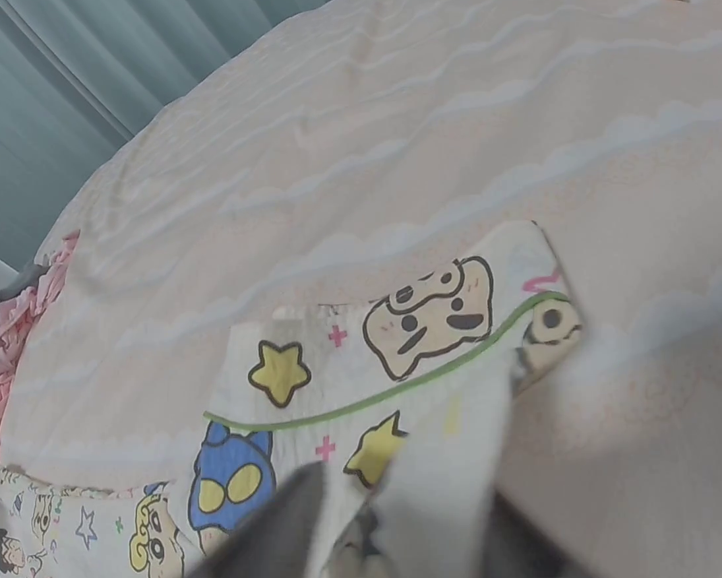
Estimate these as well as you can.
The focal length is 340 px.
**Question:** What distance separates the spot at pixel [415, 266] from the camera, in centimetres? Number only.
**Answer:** 13.0

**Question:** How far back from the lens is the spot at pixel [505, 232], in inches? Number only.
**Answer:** 4.4

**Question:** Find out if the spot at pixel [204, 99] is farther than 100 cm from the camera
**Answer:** no

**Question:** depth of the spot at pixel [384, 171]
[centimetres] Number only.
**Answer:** 17.6

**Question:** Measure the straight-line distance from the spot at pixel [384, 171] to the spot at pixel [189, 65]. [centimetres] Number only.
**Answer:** 132.3

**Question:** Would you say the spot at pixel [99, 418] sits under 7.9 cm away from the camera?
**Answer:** no

